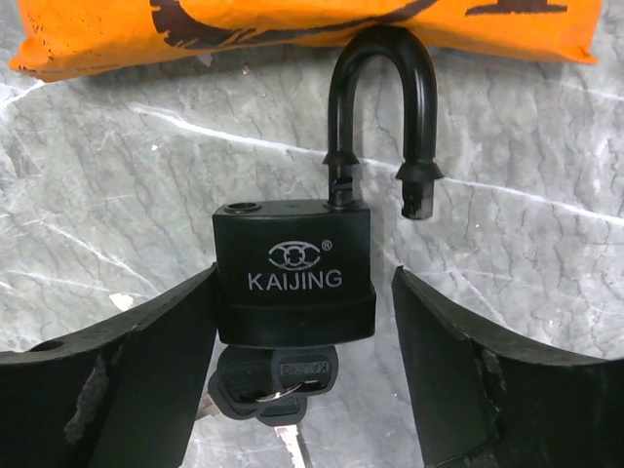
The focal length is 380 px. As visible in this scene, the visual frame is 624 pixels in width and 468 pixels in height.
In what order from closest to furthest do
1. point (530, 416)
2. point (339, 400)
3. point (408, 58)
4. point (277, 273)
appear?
point (530, 416) < point (408, 58) < point (277, 273) < point (339, 400)

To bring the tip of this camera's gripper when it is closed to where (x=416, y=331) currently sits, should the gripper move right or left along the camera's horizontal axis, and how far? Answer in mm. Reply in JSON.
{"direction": "right", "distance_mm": 34}

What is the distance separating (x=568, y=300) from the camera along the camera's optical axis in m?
0.156

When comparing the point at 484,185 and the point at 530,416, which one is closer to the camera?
the point at 530,416

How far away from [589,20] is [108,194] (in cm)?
16.7

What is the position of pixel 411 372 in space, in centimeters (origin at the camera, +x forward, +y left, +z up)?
(12.1, -2.9, -4.5)

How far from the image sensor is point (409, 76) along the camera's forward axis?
0.099 metres

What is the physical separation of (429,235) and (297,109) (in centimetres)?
6.8

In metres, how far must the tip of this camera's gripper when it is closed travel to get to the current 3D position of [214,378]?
0.058

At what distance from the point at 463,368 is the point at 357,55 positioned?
87 mm

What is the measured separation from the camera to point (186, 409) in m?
0.114

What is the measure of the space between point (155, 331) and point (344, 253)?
0.062 meters

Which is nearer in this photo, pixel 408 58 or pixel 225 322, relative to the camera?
pixel 408 58

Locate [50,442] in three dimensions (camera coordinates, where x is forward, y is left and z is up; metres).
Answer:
(0.061, 0.043, -0.034)

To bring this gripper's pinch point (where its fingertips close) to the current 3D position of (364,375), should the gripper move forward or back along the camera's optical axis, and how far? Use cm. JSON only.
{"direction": "forward", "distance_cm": 2.3}

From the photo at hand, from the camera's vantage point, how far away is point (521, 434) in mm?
59

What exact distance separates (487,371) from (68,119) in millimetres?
154

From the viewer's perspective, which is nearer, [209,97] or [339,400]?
[209,97]

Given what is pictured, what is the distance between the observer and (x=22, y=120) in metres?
0.138

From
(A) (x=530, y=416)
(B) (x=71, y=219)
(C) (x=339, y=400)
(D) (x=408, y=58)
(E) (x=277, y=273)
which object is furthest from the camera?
(C) (x=339, y=400)

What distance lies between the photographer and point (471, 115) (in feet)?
0.435

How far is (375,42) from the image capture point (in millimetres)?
102

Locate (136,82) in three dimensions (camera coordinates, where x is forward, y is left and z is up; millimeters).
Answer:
(133, 64, 52)

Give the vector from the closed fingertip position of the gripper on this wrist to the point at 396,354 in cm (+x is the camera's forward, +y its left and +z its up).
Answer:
(1.8, -3.9, -3.5)

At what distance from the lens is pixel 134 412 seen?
0.082m

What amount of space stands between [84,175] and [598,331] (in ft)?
0.715

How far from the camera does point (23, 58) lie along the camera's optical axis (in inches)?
4.29
